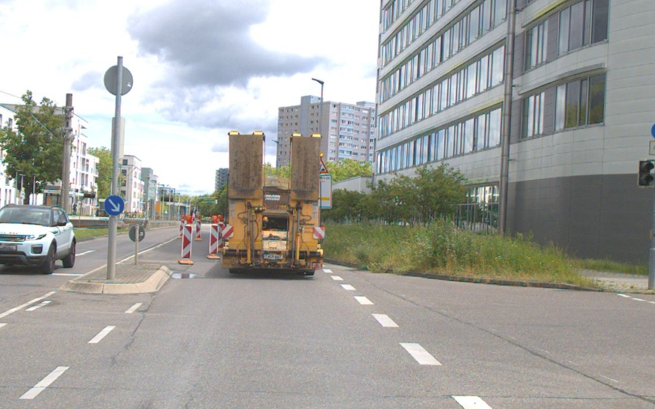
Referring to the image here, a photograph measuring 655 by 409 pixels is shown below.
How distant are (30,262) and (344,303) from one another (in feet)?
29.3

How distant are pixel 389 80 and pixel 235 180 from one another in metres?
58.3

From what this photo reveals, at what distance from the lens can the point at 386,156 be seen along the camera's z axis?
76699mm

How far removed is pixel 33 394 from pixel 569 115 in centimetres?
3335

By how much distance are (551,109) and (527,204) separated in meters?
4.82

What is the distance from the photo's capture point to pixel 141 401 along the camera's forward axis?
672cm

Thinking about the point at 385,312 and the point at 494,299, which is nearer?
the point at 385,312

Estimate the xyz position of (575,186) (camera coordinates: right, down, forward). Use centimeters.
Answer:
(1064, -76, 3646)

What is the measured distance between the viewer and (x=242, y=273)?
22089 millimetres

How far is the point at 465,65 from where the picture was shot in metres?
53.3

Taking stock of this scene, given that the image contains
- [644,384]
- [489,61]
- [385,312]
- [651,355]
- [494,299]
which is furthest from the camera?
[489,61]

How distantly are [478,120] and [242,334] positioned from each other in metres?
41.2

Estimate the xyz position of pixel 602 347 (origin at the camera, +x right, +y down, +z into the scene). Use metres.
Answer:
(3.42, 1.70, 10.53)

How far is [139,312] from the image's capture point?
1293cm

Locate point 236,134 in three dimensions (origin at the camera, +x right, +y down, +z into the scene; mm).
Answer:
(-2204, -1611, 19957)

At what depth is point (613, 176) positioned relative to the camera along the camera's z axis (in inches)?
1358

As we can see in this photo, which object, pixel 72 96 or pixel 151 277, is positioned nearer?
pixel 151 277

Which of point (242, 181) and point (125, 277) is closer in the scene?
point (125, 277)

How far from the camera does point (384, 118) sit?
78338mm

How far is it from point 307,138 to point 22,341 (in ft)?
37.6

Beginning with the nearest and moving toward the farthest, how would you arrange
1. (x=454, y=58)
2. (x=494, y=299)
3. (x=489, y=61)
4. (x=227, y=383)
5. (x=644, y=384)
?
(x=227, y=383), (x=644, y=384), (x=494, y=299), (x=489, y=61), (x=454, y=58)

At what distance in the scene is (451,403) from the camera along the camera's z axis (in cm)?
708

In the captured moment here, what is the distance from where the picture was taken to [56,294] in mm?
15303
